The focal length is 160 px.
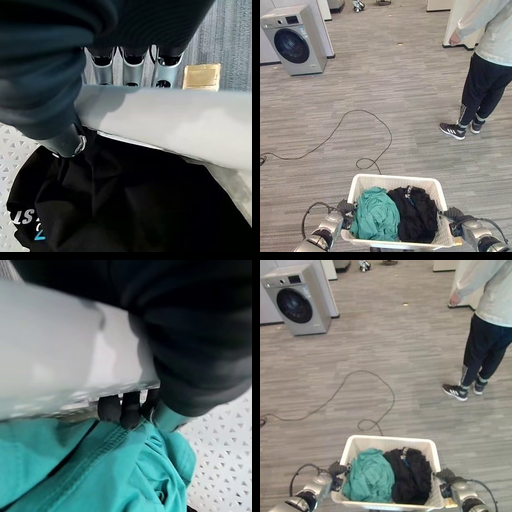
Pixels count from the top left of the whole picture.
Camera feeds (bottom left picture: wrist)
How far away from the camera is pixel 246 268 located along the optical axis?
36 mm

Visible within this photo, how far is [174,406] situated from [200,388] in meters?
0.02

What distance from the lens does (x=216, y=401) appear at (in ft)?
0.23

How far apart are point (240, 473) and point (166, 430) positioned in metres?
0.16

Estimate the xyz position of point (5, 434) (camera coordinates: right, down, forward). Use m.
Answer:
(-0.068, 0.027, 0.091)

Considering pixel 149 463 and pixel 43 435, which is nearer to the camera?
pixel 43 435

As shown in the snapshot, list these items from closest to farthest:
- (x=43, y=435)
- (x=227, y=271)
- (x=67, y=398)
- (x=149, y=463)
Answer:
1. (x=227, y=271)
2. (x=67, y=398)
3. (x=43, y=435)
4. (x=149, y=463)

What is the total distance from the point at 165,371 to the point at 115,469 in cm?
8.3

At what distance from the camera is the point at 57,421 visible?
113 mm

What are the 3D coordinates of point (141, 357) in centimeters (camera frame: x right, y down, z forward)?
(0.8, -1.4, 7.9)

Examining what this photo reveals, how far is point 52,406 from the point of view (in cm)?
8.5

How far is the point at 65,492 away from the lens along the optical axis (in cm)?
9.6

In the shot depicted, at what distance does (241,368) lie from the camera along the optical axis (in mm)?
55

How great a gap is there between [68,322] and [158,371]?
42mm

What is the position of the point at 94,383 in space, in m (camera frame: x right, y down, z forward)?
(-0.012, -0.001, 0.060)

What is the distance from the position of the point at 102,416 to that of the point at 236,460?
0.587ft

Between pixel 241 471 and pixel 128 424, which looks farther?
pixel 241 471

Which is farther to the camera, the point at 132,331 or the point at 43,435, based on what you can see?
the point at 43,435

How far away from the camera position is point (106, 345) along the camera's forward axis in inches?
2.58

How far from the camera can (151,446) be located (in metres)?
0.17

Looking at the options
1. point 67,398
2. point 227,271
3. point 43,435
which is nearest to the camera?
point 227,271

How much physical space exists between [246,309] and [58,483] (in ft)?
0.39

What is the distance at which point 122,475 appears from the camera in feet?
0.38
